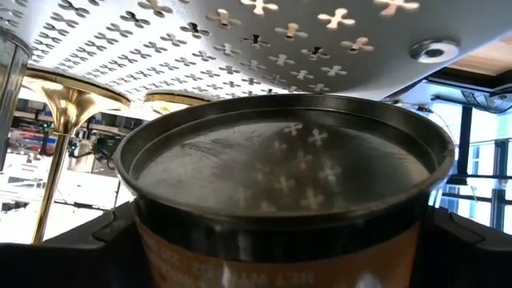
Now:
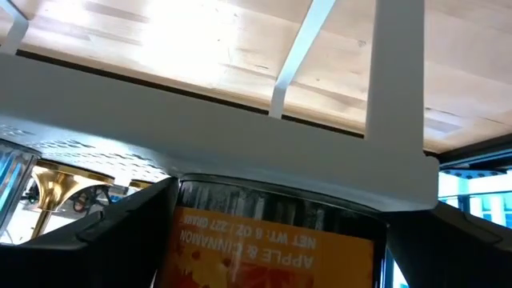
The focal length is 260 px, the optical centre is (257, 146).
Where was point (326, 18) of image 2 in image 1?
out of view
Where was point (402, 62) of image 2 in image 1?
out of view
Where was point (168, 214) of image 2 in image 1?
on the gripper
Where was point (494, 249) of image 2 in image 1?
on the gripper
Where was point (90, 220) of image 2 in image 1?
on the gripper
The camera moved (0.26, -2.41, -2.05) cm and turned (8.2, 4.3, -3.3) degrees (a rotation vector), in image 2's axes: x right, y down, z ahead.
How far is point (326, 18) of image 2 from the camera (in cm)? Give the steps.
Match in image 1: out of view, so can't triangulate
Estimated depth ≈ 20.1 cm
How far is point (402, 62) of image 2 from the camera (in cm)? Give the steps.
Match in image 1: out of view, so can't triangulate
Estimated depth ≈ 8.0 cm
